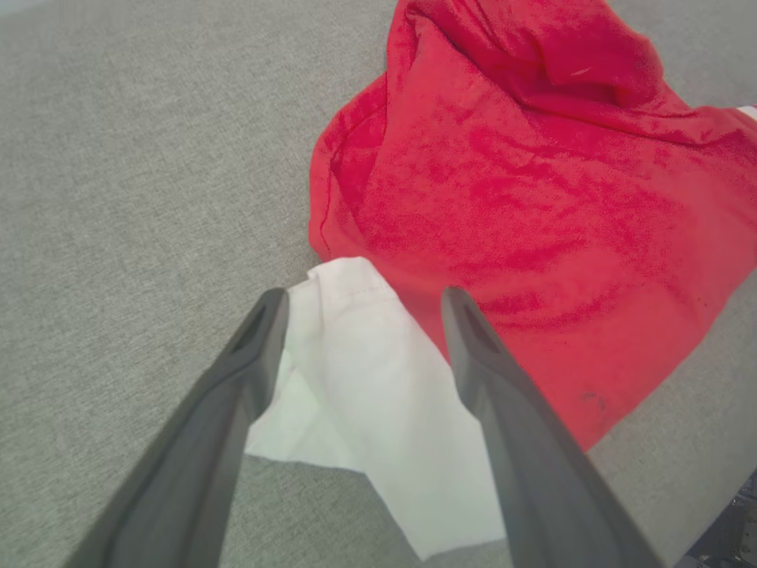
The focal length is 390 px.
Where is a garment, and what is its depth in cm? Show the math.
Pixel: (527, 180)
Edges: (387, 61), (730, 295)
Size in the image = √((730 − 387)² + (295 − 61)²) = 415 px
Physical size ≈ 23.1 cm
Depth = focal length × physical size ÷ size in the image = 390 × 23.1 ÷ 415 = 21.7 cm
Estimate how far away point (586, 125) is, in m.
0.23
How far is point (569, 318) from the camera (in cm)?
18.5
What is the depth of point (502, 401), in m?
0.07
